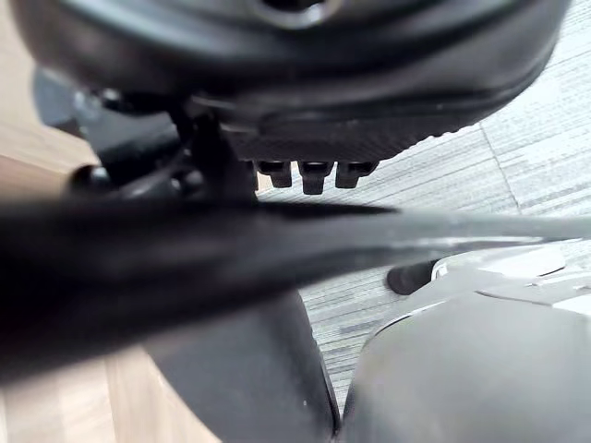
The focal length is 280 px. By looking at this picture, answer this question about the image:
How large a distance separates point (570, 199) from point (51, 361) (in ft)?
2.319

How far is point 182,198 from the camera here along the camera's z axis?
49 mm

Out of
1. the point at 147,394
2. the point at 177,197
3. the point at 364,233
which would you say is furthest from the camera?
the point at 147,394

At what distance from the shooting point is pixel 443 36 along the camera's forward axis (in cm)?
3.9

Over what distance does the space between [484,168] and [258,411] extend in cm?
63.6

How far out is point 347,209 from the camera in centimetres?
8.9

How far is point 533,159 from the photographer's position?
20.89 inches

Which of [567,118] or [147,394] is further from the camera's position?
[147,394]

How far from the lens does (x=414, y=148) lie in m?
0.604

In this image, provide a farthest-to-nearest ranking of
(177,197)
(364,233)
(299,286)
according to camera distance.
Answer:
(364,233)
(299,286)
(177,197)

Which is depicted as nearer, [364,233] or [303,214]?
[303,214]

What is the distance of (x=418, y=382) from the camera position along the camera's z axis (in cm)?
7.3

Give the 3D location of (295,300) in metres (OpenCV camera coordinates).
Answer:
(-0.001, 0.020, 0.072)

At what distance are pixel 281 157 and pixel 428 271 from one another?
1.792ft

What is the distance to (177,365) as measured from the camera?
53 mm

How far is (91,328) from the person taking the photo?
4.4 cm

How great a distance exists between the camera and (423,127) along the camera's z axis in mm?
73

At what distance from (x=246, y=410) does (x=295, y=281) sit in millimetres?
32

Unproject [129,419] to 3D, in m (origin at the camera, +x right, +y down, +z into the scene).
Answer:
(-0.398, 0.455, 0.641)

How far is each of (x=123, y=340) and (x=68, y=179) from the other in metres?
0.029

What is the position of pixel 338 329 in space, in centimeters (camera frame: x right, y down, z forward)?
(8.1, 22.8, 59.7)

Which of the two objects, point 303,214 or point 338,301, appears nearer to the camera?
point 303,214

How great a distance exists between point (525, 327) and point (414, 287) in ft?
1.688
